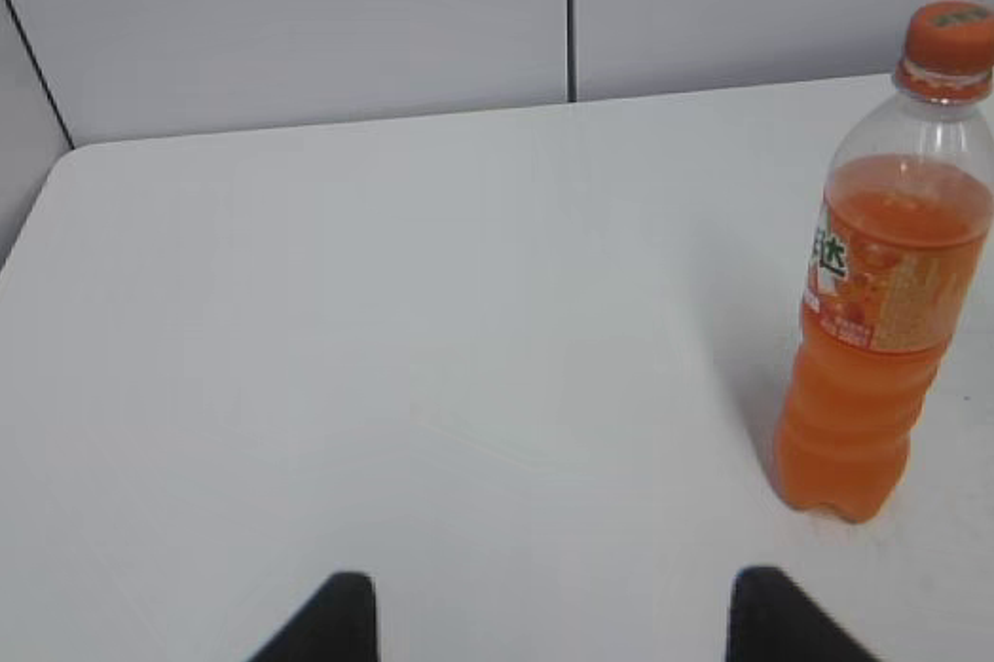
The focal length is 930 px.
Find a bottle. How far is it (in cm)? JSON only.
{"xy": [883, 302], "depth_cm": 34.8}
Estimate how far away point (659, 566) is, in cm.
41.6
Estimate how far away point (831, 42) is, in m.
0.756
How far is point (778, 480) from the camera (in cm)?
44.7
